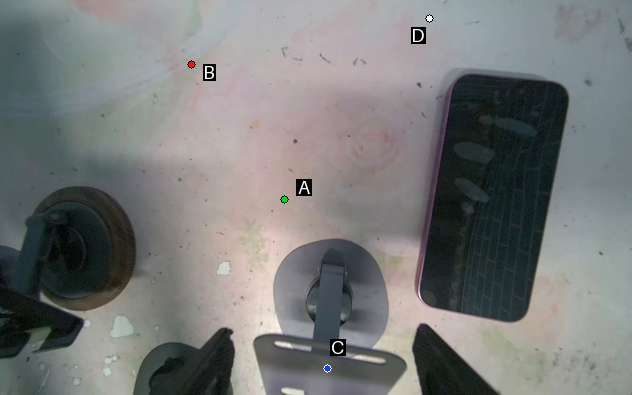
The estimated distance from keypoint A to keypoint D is 6 inches.
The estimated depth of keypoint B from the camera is 7 inches.
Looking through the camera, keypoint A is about 7 inches away.
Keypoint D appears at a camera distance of 6 inches.
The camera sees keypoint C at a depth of 4 inches.
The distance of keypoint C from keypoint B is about 8 inches.
